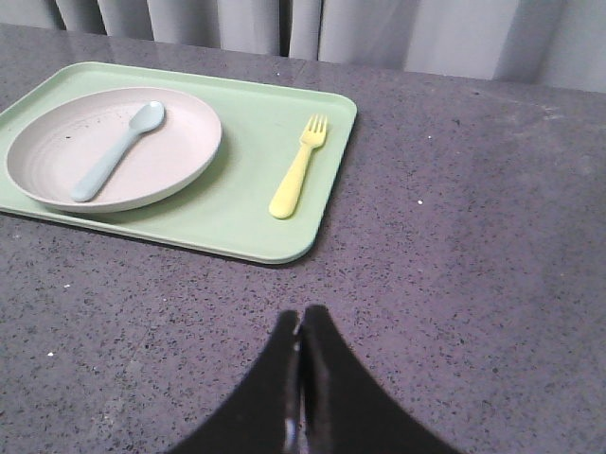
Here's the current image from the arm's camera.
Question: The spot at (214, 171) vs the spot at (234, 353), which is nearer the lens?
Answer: The spot at (234, 353), I think.

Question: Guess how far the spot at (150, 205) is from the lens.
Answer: It's roughly 16.5 inches from the lens.

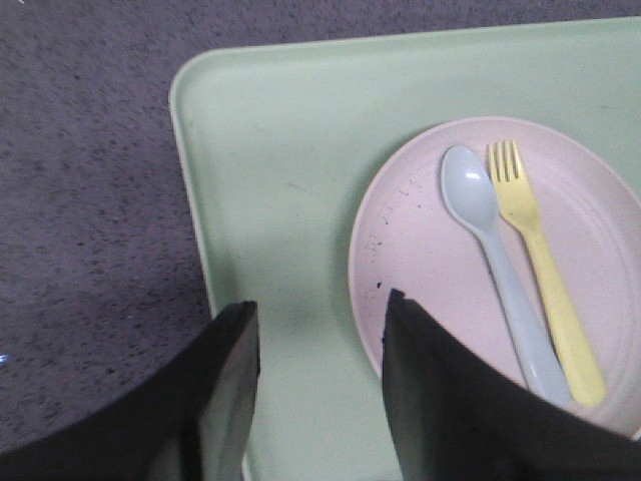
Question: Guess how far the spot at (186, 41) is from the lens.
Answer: It's roughly 12.0 inches from the lens.

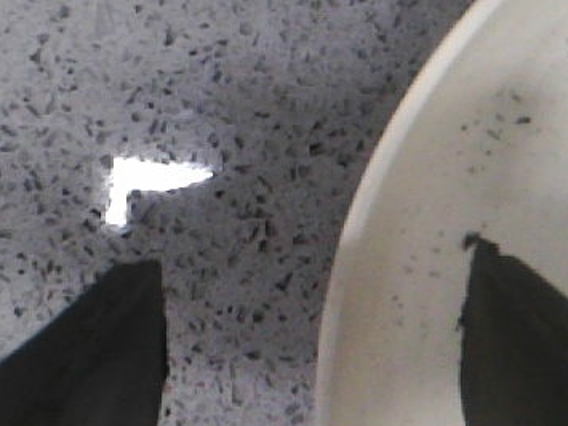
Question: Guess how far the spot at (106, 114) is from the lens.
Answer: It's roughly 6.1 inches from the lens.

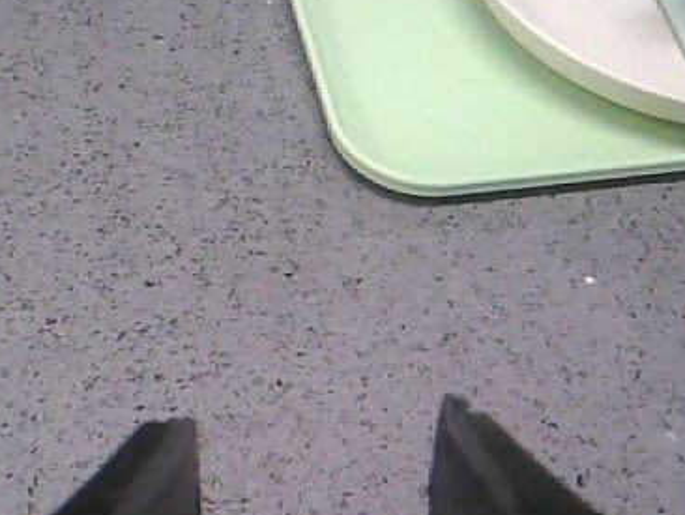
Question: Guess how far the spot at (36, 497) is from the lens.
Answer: It's roughly 9.6 inches from the lens.

